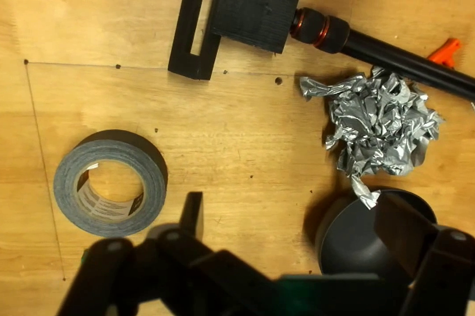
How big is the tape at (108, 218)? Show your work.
Physical span ≈ 13.4 cm
Edge pixels: (74, 223), (152, 145)
Span in pixels = √((152 - 74)² + (223 - 145)²) = 110 px
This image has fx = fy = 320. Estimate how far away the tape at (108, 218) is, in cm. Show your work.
Distance from the camera = focal length · physical span / span in pixels = 320 · 13.4 / 110 = 39.0 cm
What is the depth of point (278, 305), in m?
0.074
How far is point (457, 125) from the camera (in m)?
0.464
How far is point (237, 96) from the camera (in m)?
0.413
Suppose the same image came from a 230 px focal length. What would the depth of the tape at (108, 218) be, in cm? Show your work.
Distance from the camera = focal length · physical span / span in pixels = 230 · 13.4 / 110 = 28.0 cm
